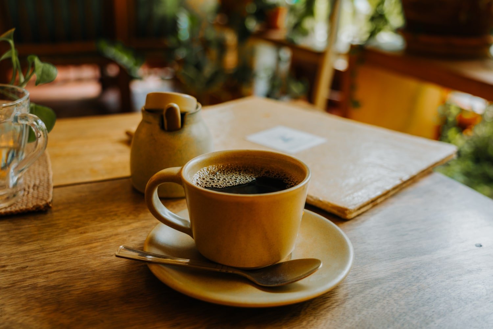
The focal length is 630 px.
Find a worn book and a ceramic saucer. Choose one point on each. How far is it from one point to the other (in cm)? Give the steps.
Worn book: at (329, 150), depth: about 67.6 cm
Ceramic saucer: at (243, 289), depth: about 42.1 cm
Offset in the image plane: about 13.5 cm
Depth offset = 67.6 - 42.1 = 25.5 cm
Total distance = sqrt(offset in the image plane^2 + depth offset^2) = sqrt(13.5^2 + 25.5^2) = 28.9 cm
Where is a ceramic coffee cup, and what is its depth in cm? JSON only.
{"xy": [237, 212], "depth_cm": 41.9}
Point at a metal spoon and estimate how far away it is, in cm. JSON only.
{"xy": [253, 275], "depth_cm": 43.2}
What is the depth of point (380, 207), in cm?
57.0
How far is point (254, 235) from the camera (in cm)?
42.8
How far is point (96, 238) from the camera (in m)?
0.502
